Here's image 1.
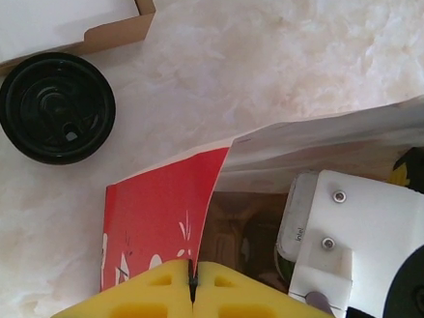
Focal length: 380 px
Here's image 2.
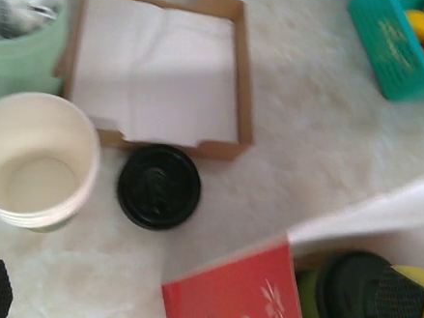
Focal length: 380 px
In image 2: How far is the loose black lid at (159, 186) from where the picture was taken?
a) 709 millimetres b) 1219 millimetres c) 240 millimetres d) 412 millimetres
d
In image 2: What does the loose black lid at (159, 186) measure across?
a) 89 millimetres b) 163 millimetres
a
